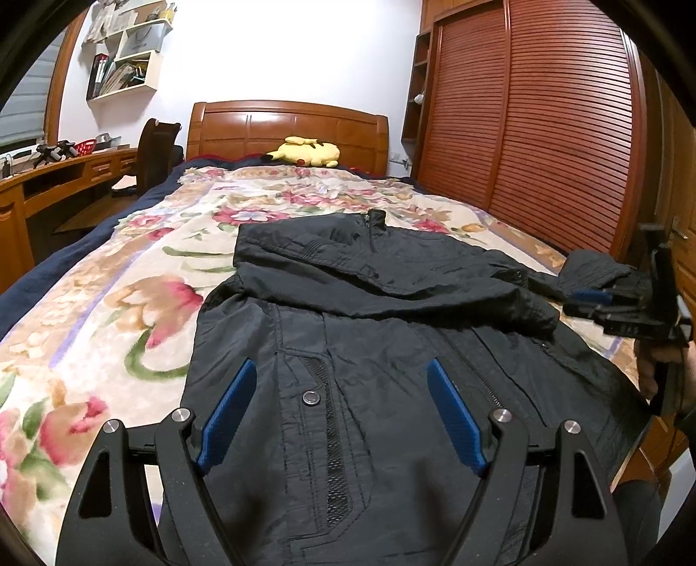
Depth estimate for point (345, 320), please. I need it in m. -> Approx. 0.286m
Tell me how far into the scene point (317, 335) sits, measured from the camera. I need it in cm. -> Approx. 25.9cm
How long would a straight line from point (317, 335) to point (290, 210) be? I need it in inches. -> Approx. 21.2in
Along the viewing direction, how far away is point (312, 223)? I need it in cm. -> Approx. 43.7cm
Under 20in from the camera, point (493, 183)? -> No
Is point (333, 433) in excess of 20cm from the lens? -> No
